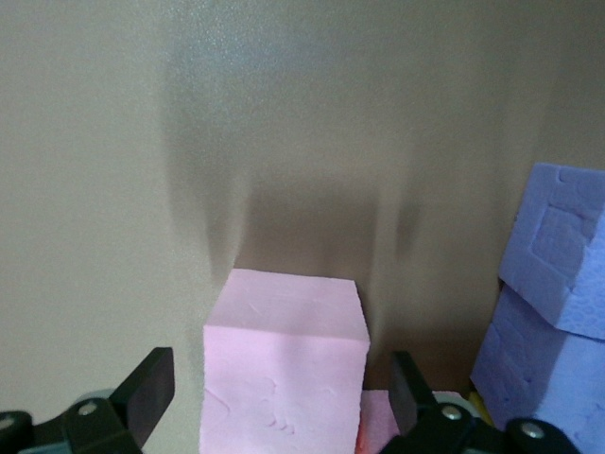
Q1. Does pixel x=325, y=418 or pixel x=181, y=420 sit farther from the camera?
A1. Pixel x=181, y=420.

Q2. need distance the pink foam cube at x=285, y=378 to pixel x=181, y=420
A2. About 11.3cm.

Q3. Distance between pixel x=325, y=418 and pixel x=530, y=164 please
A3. About 14.8cm.

